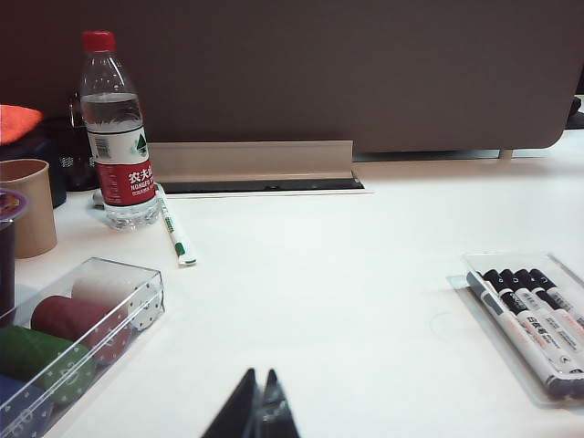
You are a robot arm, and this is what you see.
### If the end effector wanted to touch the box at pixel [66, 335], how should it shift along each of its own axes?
Left 6.5 in, down 5.7 in, forward 6.4 in.

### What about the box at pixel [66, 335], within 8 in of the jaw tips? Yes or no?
No.

